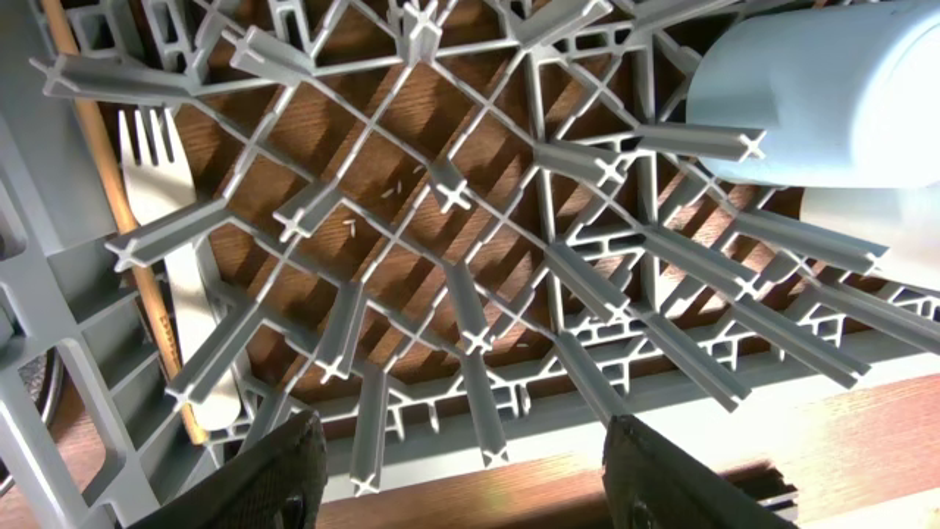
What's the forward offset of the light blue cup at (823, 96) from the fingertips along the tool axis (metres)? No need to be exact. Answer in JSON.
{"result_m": 0.10}
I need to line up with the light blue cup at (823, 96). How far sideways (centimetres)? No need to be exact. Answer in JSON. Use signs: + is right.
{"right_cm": 12}
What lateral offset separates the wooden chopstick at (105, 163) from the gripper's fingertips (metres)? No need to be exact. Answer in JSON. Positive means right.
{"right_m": -0.16}
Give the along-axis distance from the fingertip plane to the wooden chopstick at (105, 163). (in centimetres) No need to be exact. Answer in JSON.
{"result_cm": 13}
